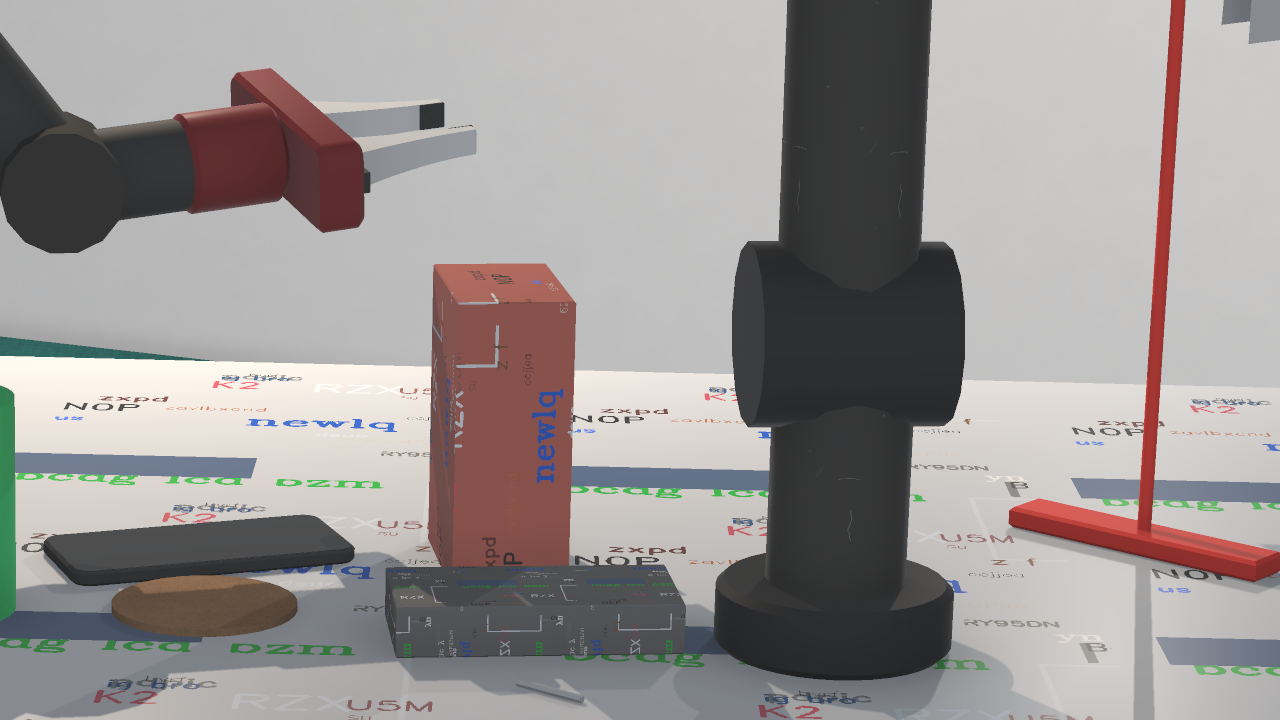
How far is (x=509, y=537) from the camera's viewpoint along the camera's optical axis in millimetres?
1939

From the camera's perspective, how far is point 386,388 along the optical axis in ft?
7.800

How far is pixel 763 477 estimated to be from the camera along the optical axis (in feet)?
7.183

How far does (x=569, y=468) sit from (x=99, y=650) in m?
0.271

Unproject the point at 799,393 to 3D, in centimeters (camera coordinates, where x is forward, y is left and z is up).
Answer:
(179.3, -7.8, -1.6)

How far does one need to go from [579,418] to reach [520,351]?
0.402m

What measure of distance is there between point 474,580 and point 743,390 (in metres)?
0.170

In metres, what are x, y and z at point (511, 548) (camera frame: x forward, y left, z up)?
(1.941, 0.068, -0.100)

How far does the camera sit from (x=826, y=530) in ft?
5.972

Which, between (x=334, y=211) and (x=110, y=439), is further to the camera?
(x=110, y=439)

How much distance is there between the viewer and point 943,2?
468.7cm

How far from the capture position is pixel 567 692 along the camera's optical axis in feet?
5.813

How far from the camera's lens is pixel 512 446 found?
6.325 ft

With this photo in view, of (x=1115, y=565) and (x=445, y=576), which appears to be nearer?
(x=445, y=576)

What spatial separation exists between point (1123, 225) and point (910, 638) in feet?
9.541

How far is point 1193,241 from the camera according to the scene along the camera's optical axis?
464.4 centimetres

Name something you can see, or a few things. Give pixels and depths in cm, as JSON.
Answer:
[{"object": "phone", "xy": [197, 549], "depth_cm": 197.4}]

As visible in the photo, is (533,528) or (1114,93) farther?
(1114,93)
